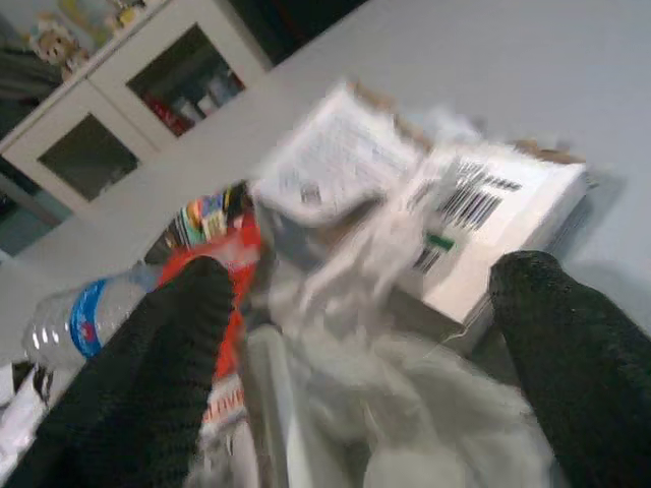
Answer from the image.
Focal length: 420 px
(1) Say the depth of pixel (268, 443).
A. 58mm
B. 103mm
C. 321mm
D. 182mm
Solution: B. 103mm
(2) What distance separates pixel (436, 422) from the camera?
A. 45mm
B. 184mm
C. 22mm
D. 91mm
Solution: D. 91mm
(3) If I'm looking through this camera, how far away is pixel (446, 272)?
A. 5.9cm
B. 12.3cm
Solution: B. 12.3cm
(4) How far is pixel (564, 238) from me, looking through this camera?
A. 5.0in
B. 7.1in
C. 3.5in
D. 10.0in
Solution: A. 5.0in
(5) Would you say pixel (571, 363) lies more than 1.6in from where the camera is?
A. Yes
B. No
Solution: A. Yes
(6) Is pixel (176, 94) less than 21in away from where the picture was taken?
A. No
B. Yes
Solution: A. No
